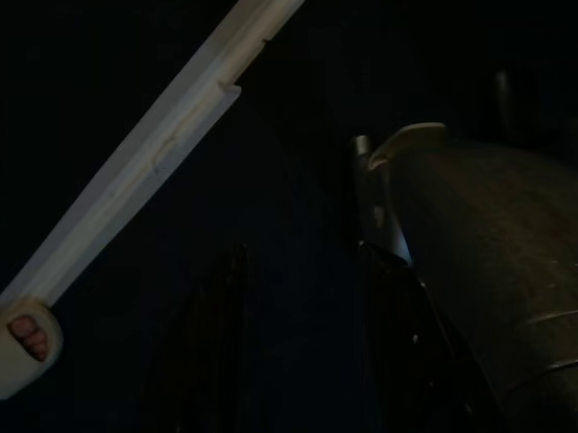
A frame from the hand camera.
1. distance from camera to the white strip at (148,160)?
about 59.8 cm
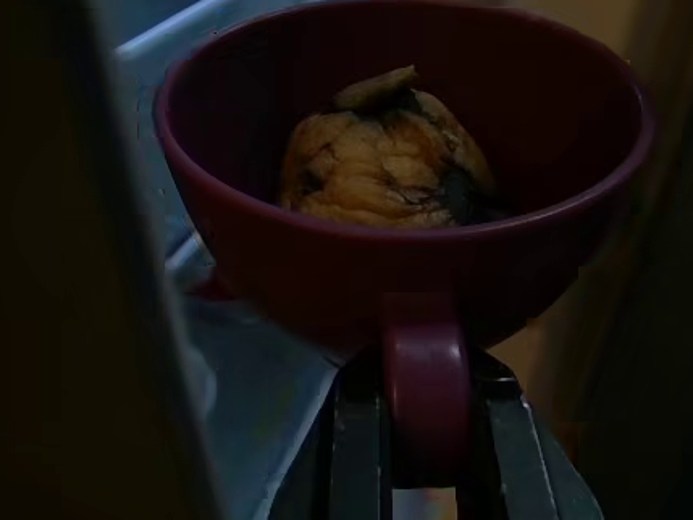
2. distance from camera to the purple cup at (396,264)?
about 9.5 cm
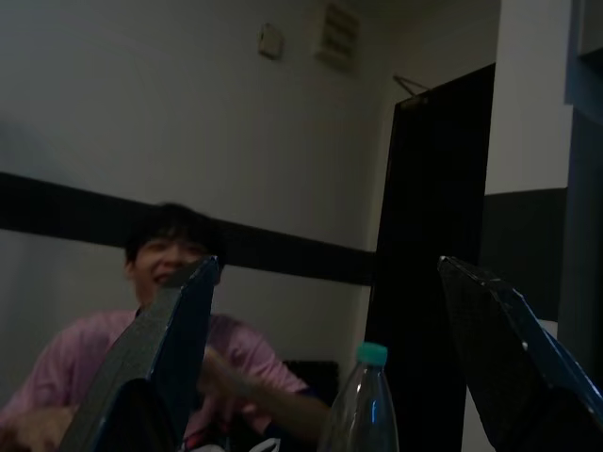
3. distance from camera to the spot at (176,349)?
about 7.6 cm
